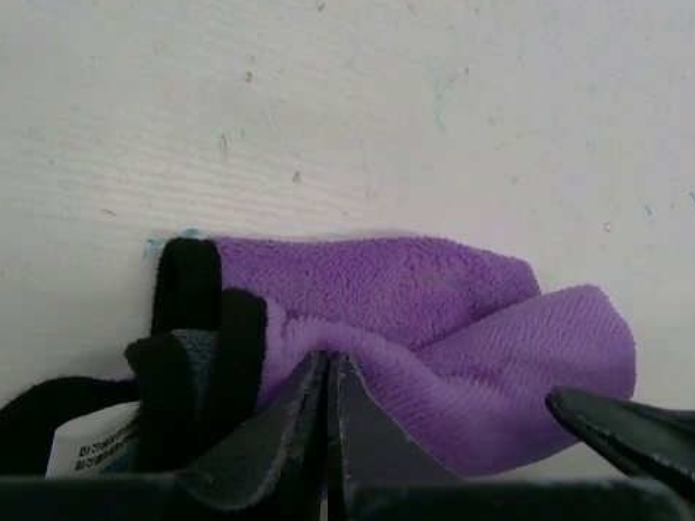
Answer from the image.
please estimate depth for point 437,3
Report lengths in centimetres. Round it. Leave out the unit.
21
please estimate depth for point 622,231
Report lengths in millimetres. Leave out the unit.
248
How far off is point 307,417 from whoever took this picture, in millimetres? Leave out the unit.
101
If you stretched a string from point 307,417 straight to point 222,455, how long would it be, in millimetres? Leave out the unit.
20
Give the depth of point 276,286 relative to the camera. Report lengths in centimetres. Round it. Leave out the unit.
15
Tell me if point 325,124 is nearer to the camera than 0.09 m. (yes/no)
no
